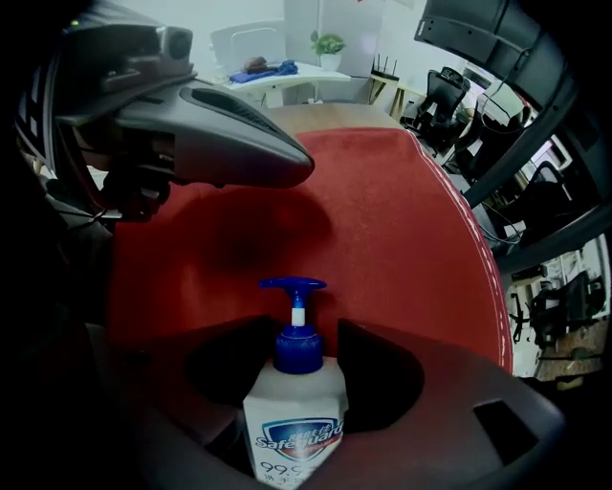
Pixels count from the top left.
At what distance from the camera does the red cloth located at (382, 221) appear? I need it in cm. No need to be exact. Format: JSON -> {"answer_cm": 15}
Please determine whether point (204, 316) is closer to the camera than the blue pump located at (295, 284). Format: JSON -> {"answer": false}
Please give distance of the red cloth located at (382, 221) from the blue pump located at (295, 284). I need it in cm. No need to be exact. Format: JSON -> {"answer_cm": 12}
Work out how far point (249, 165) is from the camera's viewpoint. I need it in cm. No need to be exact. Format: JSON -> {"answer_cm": 7}
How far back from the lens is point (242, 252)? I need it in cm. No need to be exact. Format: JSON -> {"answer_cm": 15}
